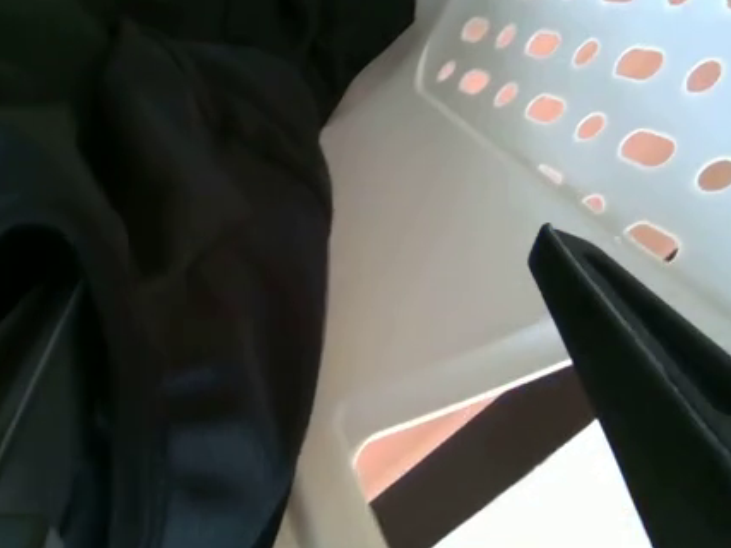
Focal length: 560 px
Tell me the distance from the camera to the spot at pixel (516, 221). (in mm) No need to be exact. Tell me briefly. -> 273 mm, roughly.
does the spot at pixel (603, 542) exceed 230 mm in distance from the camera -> Yep
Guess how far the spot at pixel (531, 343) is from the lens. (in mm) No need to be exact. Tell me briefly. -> Around 224 mm.
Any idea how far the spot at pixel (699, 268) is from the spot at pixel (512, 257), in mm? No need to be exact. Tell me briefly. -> My estimate is 68 mm.
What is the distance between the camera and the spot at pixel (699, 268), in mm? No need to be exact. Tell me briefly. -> 222 mm or so.
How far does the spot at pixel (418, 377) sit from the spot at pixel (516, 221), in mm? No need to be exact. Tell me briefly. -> Roughly 96 mm in a straight line.
